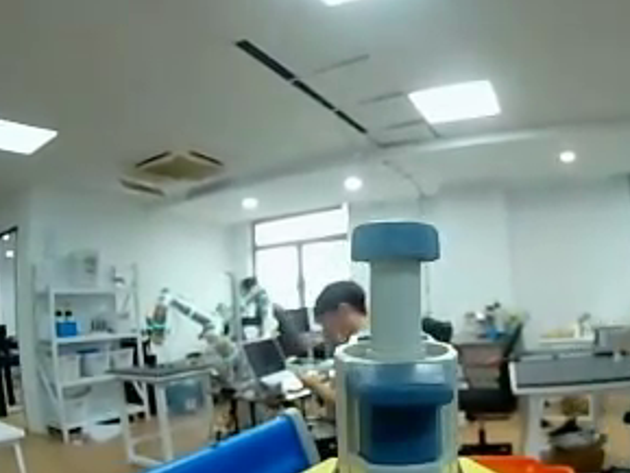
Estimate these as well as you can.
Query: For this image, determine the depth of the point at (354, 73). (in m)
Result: 2.96 m
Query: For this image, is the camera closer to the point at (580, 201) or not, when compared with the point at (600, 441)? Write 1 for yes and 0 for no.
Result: 0
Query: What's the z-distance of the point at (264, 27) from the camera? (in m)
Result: 2.38 m
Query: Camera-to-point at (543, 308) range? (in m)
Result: 4.86 m
